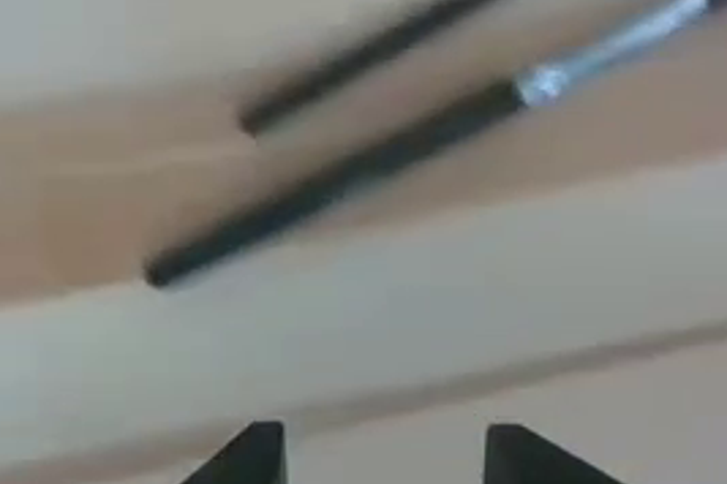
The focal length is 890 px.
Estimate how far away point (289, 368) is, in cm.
18.9
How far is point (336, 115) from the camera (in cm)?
17.4
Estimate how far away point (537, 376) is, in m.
0.197
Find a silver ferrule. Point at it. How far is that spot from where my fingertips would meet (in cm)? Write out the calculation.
Where the fingertips would meet: pixel (387, 452), depth ≈ 10.9 cm
Silver ferrule: pixel (556, 77), depth ≈ 17.5 cm
Forward = object depth − fingertip depth = 17.5 − 10.9 = 6.6 cm
Right of the fingertips ≈ 4.0 cm
Down from the fingertips ≈ -6.3 cm
Distance = √(forward² + right² + down²) = √(6.6² + 4.0² + (-6.3)²) = 10.0 cm
